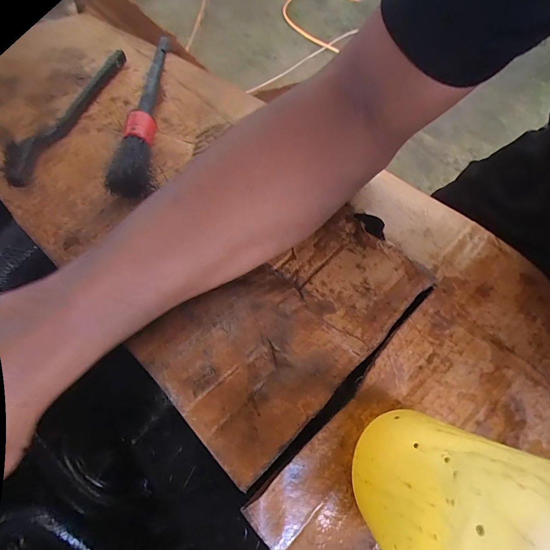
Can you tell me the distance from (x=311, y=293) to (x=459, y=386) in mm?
119

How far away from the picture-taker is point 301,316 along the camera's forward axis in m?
0.23

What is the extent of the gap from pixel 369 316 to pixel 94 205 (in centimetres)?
23.5

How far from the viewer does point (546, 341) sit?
24.2 cm

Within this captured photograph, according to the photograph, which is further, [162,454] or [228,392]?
[162,454]

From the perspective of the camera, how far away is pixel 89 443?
271 mm

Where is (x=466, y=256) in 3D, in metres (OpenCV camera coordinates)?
(0.155, -0.015, 0.270)

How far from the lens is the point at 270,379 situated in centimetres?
20.3

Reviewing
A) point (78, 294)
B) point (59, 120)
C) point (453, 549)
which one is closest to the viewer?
point (453, 549)

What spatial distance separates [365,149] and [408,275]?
0.10m

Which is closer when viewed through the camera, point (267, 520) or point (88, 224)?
point (267, 520)

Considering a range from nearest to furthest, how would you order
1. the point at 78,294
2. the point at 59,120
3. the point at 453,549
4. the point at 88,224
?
the point at 453,549, the point at 78,294, the point at 88,224, the point at 59,120

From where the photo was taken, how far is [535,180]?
1.451 ft

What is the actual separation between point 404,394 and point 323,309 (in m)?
0.08

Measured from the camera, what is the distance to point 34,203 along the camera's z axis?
27.1 cm

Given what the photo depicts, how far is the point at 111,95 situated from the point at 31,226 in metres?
0.15

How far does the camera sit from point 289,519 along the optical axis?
18.9cm

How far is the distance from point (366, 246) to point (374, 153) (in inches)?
2.69

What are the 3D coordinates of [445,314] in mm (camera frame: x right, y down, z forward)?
(126, 29, 247)

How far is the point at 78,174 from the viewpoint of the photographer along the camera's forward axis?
28.1 centimetres

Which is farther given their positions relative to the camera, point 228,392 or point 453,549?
point 228,392

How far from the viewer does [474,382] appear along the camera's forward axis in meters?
0.23

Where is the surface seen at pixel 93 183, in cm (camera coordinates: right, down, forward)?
(-15.2, -7.7, 28.0)
